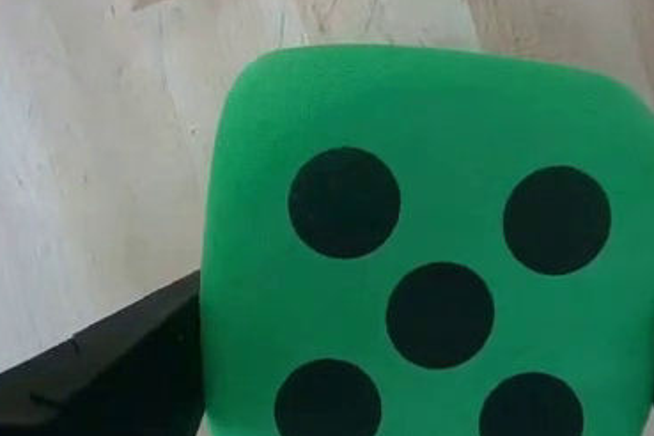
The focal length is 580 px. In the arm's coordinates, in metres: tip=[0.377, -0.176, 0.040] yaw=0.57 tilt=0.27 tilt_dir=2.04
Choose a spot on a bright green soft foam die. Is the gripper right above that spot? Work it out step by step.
Bright green soft foam die: at (443, 227)
Where the gripper would land: (428, 288)
Gap right in the image ≈ -0.001 m
Gap up in the image ≈ 0.016 m
Image right, in the arm's axes = (cos(yaw), sin(yaw)) = (cos(0.57), sin(0.57)) = (0.842, 0.540)
Image up, in the arm's axes = (-sin(yaw), cos(yaw)) = (-0.540, 0.842)
Move = gap right · image right + gap up · image up = -0.001 · (0.842, 0.540) + 0.016 · (-0.540, 0.842) = (-0.009, 0.013) m
New position = tip + move = (0.377, -0.176) + (-0.009, 0.013) = (0.368, -0.163) m
Length of the move = √((-0.009)² + 0.013²) = 0.016 m
Lined up (within 0.02 m)? 0.016 < 0.02, so yes
